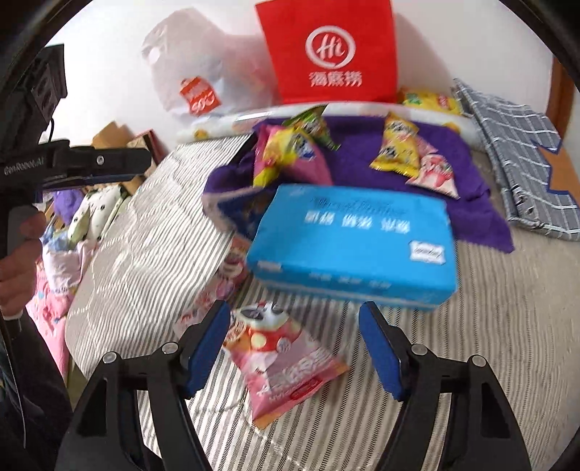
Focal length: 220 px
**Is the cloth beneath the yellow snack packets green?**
No, it's purple

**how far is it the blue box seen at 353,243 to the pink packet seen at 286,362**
3.5in.

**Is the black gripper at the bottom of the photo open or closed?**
Open

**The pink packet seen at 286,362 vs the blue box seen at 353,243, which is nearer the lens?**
The pink packet.

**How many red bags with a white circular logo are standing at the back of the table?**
One

